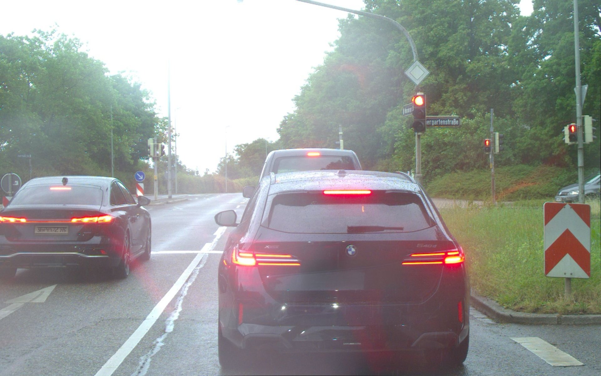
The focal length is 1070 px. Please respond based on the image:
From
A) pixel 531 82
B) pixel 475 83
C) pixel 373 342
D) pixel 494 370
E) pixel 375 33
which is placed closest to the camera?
pixel 373 342

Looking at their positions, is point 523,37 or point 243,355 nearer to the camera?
point 243,355

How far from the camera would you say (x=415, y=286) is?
742 cm

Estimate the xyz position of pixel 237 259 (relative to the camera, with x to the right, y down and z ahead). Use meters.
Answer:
(-0.42, 0.52, 7.40)

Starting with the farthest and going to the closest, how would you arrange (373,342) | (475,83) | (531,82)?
1. (475,83)
2. (531,82)
3. (373,342)

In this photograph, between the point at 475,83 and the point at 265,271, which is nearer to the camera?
the point at 265,271

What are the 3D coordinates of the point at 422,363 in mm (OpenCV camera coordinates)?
(849, 1222, 7360)

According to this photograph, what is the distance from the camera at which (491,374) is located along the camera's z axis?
7288 millimetres

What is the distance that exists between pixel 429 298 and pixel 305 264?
2.94ft

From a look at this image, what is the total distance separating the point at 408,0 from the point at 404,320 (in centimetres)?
6545

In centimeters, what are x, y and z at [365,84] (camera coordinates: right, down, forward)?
(435, -638, 6942)

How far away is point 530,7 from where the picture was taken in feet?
210

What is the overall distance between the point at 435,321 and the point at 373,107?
61.2 m

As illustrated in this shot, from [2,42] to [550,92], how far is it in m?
39.8

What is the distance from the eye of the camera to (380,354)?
7.25 meters

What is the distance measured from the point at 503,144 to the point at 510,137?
0.92m

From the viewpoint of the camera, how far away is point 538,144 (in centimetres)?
5242

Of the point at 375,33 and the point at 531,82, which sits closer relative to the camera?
the point at 531,82

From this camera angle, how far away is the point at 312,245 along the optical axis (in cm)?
733

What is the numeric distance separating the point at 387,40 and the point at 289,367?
62589mm

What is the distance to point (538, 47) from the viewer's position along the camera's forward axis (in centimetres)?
5673

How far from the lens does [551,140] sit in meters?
52.4

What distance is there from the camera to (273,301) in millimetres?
7310
